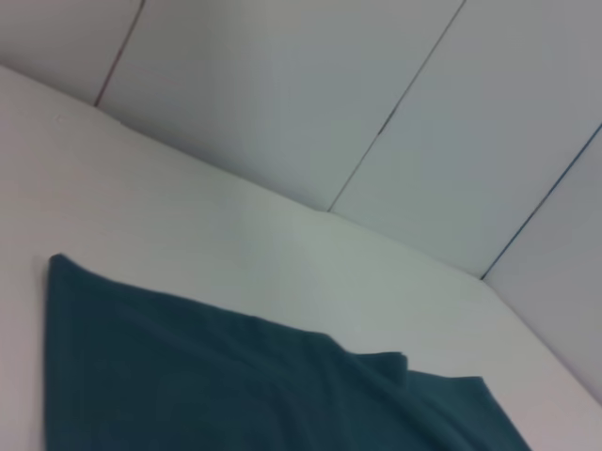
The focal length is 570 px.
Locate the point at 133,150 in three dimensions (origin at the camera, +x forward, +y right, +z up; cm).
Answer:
(71.6, -20.1, 9.8)

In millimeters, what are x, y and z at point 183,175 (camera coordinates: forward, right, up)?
(739, -143, 70)

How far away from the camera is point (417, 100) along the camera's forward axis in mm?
894

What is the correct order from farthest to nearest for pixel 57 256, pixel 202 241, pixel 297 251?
1. pixel 297 251
2. pixel 202 241
3. pixel 57 256

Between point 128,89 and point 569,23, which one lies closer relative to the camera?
point 128,89

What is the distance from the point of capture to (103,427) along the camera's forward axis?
329mm

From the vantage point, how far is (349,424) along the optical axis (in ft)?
1.52

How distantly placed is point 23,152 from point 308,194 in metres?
0.46

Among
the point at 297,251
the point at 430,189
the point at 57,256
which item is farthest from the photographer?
the point at 430,189

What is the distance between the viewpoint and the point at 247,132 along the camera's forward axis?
0.84m

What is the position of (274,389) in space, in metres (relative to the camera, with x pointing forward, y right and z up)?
(0.440, -0.016, -0.123)

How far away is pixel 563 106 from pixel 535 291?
326mm

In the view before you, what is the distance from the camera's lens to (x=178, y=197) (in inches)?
26.32

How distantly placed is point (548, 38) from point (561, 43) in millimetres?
28

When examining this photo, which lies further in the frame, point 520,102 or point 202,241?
point 520,102

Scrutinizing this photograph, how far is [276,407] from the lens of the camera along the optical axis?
0.42 metres

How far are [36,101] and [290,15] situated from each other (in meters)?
0.34

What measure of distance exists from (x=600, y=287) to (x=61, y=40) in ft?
2.90

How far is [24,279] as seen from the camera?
40.5 centimetres

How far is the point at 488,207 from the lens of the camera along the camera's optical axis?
1.04 metres

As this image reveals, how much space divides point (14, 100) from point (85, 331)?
0.38m

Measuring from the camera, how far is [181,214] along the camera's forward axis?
2.078 ft

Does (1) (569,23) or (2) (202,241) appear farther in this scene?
(1) (569,23)
